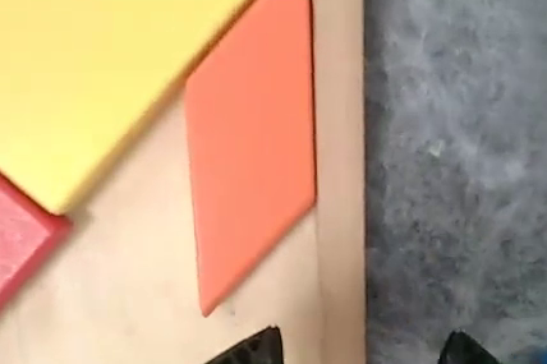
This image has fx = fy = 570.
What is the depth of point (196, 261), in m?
0.128
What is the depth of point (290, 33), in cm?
11.3
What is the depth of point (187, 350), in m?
0.133
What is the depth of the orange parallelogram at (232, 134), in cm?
11.6
